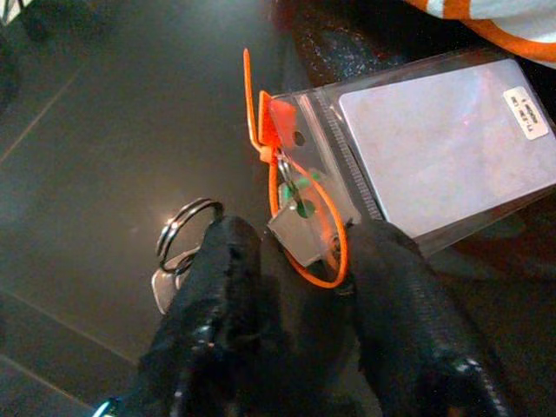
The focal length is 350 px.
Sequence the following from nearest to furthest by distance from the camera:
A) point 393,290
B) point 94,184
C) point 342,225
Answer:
point 393,290 < point 342,225 < point 94,184

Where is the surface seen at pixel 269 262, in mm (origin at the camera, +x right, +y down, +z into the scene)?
(-2, 20, 122)

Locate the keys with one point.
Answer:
(187, 228)

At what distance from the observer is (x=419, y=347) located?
5.9cm

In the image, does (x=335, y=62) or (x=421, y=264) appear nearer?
(x=421, y=264)

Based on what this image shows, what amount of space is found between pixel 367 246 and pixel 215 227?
40mm

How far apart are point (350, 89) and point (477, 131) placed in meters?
0.048

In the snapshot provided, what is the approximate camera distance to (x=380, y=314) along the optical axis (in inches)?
2.78

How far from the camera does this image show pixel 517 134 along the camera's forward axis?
125 millimetres

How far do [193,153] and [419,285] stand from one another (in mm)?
100

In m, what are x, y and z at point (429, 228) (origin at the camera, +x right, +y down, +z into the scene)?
(0.048, 0.008, 0.110)

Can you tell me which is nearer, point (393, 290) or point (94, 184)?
point (393, 290)

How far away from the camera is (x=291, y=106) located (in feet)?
0.386

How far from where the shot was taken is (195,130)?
0.142 meters

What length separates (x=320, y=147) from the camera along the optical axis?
11.4cm

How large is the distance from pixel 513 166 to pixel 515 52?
0.131 feet

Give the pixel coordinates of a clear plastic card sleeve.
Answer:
(434, 147)

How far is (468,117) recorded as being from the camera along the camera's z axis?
12.4cm

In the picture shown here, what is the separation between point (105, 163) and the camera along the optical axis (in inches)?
5.51
